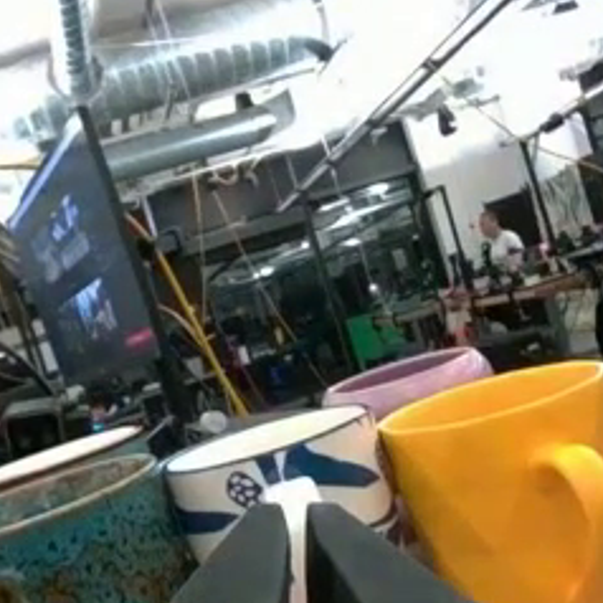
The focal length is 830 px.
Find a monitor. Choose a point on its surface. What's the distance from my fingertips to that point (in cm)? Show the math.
Where the fingertips would meet: at (304, 532), depth ≈ 10.9 cm
Monitor: at (84, 252), depth ≈ 133.1 cm
Ahead = object depth - fingertip depth = 133.1 - 10.9 = 122.2 cm
Right of the fingertips ≈ -23.5 cm
Down from the fingertips ≈ -24.4 cm
Straight-line distance = √(ahead² + right² + down²) = √(122.2² + (-23.5)² + (-24.4)²) = 126.8 cm
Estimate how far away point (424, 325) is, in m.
5.416
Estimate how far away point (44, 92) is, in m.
4.799
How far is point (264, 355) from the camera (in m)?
5.448
